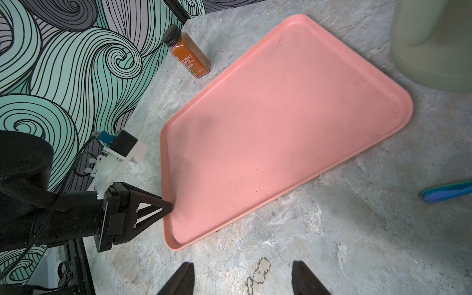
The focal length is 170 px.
depth of the spice bottle at (190, 55)
I need it in millimetres. Roughly is fine. Return JSON. Answer: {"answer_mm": 369}
Estimate the spice bottle at (190, 55)'s real width, not how big it looks in the image. I need it in millimetres. Roughly is fine. Return JSON. Answer: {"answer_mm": 53}
